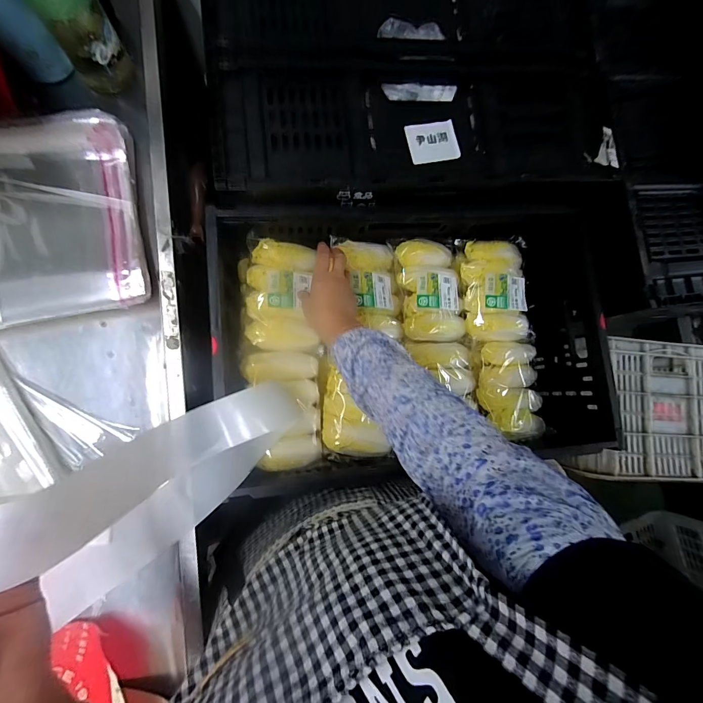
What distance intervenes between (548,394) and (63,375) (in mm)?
788

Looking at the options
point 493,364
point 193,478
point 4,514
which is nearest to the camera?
point 4,514

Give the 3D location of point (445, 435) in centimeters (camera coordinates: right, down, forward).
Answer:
(9.1, 8.1, 33.8)

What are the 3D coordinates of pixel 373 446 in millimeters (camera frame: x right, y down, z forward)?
(33, 144, 529)

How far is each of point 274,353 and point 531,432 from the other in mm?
441

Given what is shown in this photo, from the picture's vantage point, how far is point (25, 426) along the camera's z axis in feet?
1.411

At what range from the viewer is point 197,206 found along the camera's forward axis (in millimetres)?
504

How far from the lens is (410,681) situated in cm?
16.7

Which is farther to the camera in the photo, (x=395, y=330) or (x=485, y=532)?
(x=395, y=330)

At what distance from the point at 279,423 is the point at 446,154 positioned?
0.463m

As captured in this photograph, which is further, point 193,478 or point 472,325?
point 472,325

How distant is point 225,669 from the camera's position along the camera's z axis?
0.227 m

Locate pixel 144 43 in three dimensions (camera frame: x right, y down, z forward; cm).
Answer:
(-27.6, -41.1, 46.7)

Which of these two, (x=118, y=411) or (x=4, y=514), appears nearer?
(x=4, y=514)

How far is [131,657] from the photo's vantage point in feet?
1.362

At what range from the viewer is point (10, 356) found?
0.432 metres

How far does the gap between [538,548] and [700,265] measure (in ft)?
2.074

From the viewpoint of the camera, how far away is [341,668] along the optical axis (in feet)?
0.603

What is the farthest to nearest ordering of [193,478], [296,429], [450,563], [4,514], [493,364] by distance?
[493,364] > [296,429] > [193,478] > [4,514] > [450,563]

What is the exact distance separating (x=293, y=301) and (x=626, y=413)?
0.823m

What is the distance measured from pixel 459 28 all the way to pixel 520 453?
2.151 ft

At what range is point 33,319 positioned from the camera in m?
0.417

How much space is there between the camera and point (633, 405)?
2.727 ft
